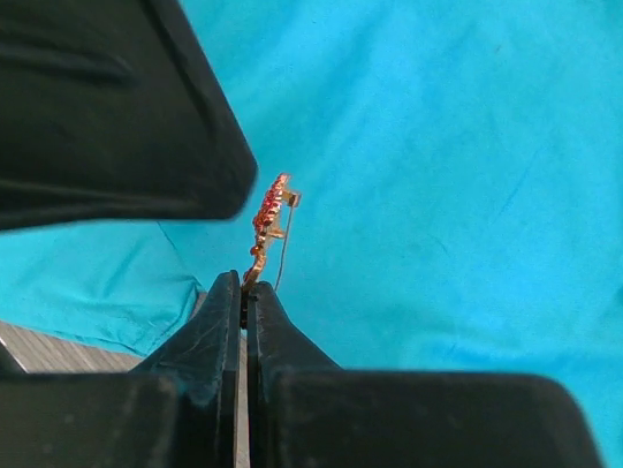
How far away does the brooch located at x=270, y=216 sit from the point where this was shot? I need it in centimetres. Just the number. 14.0
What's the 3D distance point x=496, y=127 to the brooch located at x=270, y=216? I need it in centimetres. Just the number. 21.9
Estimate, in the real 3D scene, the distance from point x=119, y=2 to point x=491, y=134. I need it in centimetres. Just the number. 28.1
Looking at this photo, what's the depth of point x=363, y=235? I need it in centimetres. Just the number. 29.1
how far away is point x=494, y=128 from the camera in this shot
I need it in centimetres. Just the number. 31.2
